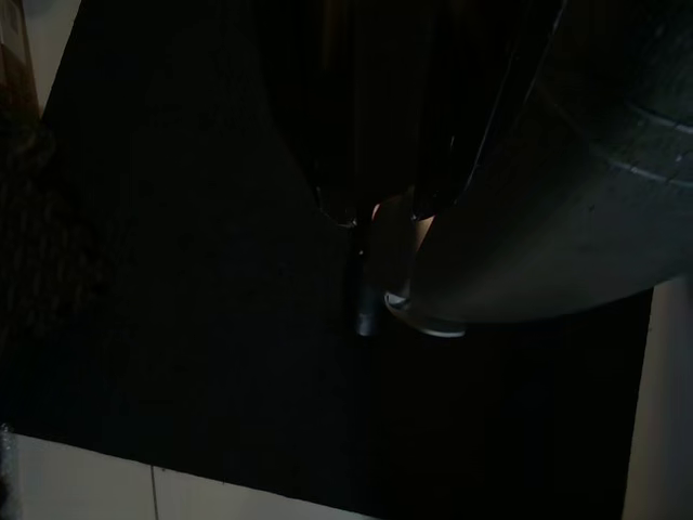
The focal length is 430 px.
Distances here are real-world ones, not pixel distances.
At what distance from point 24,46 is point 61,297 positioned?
1.177 feet

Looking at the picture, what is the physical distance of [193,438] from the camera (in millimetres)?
560

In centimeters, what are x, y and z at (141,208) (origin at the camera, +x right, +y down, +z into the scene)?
(-28.3, -8.2, 58.8)

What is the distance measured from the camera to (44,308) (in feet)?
1.735

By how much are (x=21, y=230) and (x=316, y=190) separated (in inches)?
23.09

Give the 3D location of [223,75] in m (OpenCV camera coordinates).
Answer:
(-0.181, -0.279, 0.622)

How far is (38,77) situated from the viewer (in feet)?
1.962

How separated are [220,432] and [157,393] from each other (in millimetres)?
96

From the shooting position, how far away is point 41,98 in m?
0.594

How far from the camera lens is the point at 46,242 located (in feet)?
1.755

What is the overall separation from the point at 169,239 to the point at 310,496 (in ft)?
1.272

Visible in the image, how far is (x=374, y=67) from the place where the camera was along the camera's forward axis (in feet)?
0.461

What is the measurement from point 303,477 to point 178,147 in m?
0.478

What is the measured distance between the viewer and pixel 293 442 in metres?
0.564

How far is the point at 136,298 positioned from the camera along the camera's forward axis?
572mm

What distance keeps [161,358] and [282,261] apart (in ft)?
0.662

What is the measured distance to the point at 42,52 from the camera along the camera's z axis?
60.5 cm

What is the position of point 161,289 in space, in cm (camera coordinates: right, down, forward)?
(-24.9, 2.8, 57.6)
